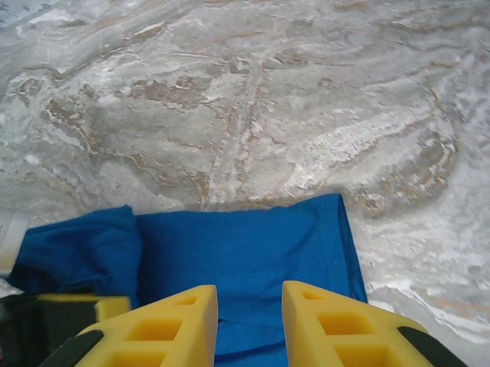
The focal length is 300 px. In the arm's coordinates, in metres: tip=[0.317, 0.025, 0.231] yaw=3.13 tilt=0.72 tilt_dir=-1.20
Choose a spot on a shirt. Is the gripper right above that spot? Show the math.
Shirt: at (245, 237)
Spot straight below the gripper: (317, 264)
Offset right in the image ≈ -0.071 m
Offset up in the image ≈ 0.027 m
Image right, in the arm's axes = (cos(yaw), sin(yaw)) = (cos(3.13), sin(3.13)) = (-1.000, 0.012)
Image up, in the arm's axes = (-sin(yaw), cos(yaw)) = (-0.012, -1.000)
Move = offset right * image right + offset up * image up = -0.071 * (-1.000, 0.012) + 0.027 * (-0.012, -1.000) = (0.071, -0.028) m
Target = tip + move = (0.317, 0.025) + (0.071, -0.028) = (0.388, -0.003) m
Length of the move = sqrt(0.071^2 + (-0.028)^2) = 0.076 m
Lined up (within 0.02 m)? 0.076 >= 0.02, so no
